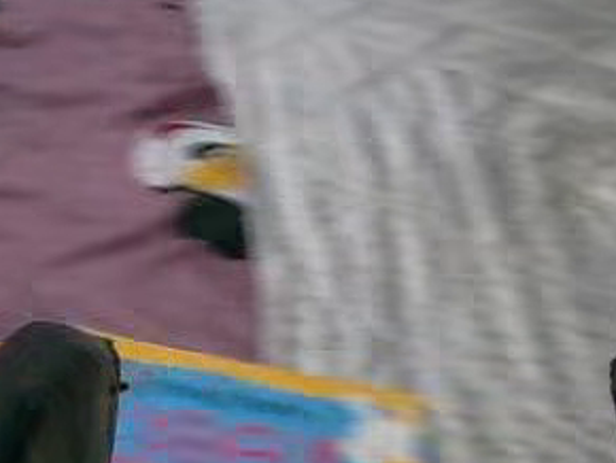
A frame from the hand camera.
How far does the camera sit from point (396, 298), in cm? ~45.2 centimeters
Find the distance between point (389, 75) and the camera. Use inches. ~26.1 inches
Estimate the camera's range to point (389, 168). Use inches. ~21.9 inches
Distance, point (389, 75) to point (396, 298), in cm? ~26.0 centimeters
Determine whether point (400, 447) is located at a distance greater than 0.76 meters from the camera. no
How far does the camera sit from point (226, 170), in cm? ~50.9 centimeters
